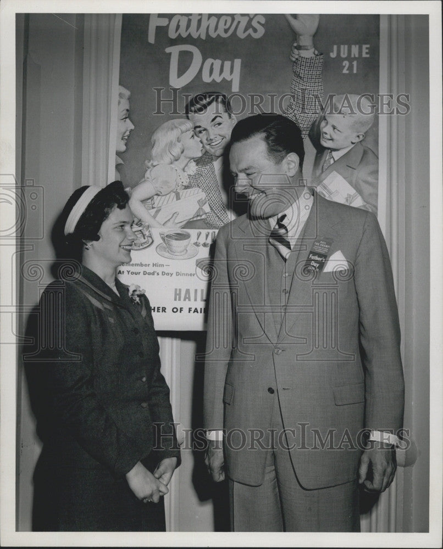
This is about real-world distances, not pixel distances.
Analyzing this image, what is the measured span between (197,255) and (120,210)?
36 cm

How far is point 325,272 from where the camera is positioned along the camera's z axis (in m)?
1.89

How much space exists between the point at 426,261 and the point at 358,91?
0.74 m

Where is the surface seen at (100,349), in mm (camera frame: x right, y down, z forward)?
(-459, 284, 1931)

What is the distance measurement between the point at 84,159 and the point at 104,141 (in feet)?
0.37

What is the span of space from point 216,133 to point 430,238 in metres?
0.97

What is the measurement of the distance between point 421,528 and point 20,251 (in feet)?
6.49

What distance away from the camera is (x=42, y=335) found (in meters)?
2.02

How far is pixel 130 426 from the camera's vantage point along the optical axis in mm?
1952

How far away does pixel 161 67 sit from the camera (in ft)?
6.93

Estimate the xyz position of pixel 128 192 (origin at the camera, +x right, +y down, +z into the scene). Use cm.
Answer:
(-39, -34, 212)

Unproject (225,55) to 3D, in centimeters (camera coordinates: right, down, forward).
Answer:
(1, -90, 210)

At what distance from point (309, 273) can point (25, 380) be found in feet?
3.99

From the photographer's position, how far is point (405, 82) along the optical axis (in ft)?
6.80

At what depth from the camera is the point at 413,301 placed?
2.07 m

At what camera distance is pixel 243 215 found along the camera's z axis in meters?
2.05

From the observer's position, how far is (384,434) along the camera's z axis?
1.81 meters

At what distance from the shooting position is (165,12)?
6.77 feet
